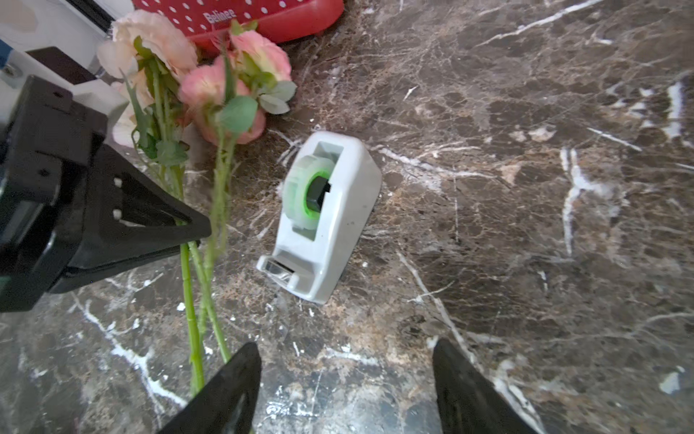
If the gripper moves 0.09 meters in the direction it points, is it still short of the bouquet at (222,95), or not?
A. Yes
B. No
A
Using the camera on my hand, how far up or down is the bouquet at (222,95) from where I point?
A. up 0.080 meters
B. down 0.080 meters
A
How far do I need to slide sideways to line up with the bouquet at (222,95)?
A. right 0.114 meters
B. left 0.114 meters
B
